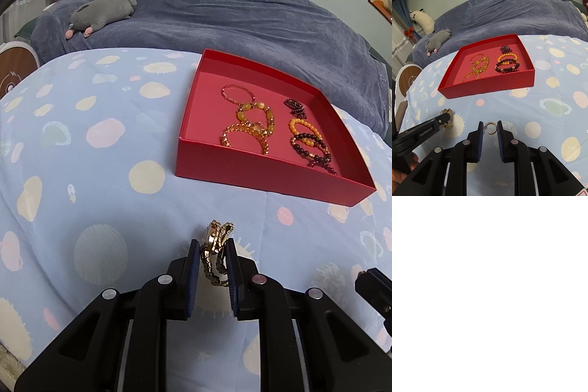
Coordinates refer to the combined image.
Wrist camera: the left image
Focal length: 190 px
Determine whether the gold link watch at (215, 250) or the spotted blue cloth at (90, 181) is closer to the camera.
Looks like the gold link watch.
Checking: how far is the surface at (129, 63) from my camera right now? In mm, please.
Around 279 millimeters.
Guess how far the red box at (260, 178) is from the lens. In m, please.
I'd estimate 0.158 meters.
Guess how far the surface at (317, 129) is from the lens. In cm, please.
Depth: 26.3 centimeters.
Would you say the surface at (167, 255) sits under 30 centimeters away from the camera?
Yep
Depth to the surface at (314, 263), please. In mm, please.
Close to 147 millimeters.
